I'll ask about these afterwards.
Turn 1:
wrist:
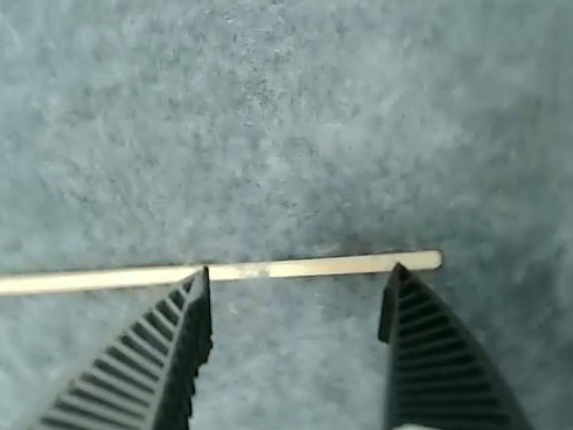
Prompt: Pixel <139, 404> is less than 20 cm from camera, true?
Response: Yes

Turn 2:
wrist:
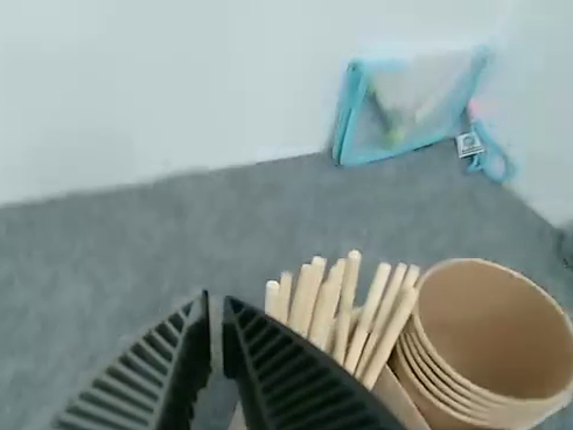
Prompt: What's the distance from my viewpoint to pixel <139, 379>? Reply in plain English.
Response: It's 9.2 cm away.

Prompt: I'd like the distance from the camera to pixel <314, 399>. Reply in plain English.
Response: 9.0 cm or so.

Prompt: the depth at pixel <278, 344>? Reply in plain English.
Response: The depth is 10.5 cm.

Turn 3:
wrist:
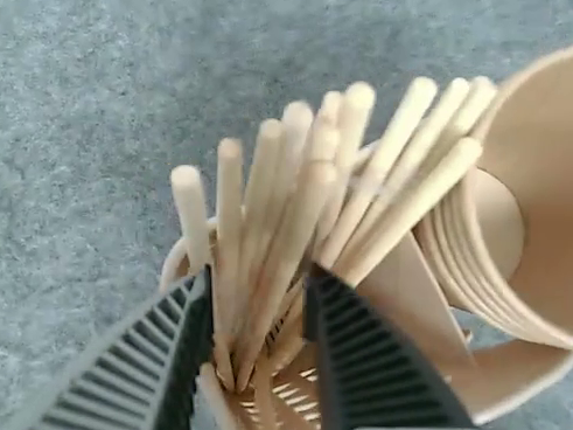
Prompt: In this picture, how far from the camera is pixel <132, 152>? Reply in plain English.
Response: 28.7 cm from the camera.

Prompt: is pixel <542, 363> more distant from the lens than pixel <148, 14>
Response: No

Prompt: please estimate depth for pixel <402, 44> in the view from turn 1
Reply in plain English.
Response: 16.8 cm from the camera.

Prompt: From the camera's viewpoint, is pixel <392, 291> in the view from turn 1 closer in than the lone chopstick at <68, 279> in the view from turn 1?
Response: Yes

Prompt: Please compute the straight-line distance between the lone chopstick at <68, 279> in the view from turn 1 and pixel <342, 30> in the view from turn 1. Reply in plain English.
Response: I'd say 12.6 cm.

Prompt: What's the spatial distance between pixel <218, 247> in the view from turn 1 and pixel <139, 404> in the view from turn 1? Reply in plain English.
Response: It comes to 9.2 cm.

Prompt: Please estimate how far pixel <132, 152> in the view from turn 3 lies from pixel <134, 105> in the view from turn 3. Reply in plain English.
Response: Around 2.6 cm, point to point.

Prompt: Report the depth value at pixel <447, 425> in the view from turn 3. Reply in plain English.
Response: It's 8.4 cm away.

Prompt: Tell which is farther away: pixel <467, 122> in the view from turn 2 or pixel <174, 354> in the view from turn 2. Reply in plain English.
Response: Probably pixel <467, 122> in the view from turn 2.

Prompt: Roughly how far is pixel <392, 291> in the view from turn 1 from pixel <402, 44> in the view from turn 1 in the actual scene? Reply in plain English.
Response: About 8.5 cm apart.

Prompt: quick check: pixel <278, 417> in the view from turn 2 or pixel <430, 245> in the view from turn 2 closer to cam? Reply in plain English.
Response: I'd say pixel <278, 417> in the view from turn 2.

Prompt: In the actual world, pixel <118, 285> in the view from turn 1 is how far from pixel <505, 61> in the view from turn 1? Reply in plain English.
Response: Somewhere around 14.2 cm.

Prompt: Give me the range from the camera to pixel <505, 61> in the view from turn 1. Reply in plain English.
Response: It's about 16.2 cm away.

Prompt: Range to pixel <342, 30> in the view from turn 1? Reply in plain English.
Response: 17.4 cm or so.

